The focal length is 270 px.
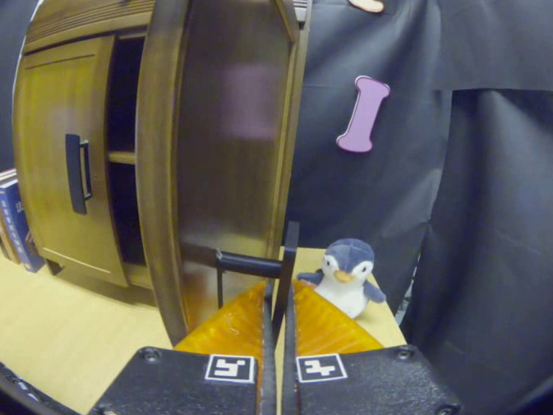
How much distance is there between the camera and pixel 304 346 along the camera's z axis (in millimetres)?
86

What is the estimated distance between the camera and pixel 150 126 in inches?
3.44

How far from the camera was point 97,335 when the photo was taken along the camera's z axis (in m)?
0.381

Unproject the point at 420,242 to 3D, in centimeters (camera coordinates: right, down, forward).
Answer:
(61.7, 18.8, 100.1)

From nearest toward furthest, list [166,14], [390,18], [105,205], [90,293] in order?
[166,14] < [105,205] < [90,293] < [390,18]

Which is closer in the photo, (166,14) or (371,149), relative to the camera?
(166,14)

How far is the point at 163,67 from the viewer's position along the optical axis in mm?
79

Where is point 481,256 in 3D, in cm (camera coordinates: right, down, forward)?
(59.1, 18.3, 57.4)

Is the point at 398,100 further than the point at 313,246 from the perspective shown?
No

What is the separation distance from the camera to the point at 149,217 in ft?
0.325

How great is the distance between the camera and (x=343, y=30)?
706mm

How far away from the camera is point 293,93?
0.306m

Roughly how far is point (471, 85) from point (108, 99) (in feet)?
3.177

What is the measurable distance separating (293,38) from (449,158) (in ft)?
2.745

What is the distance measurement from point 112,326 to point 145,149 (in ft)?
1.794

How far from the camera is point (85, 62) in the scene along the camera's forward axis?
0.895ft

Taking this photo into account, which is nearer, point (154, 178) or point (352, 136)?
point (154, 178)

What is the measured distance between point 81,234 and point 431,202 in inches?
44.97

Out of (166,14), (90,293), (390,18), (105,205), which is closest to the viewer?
(166,14)

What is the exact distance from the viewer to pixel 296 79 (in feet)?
0.977

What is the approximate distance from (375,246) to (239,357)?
1072 mm

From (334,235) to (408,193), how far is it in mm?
359

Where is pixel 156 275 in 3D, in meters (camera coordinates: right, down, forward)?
(-0.055, 0.037, 0.110)
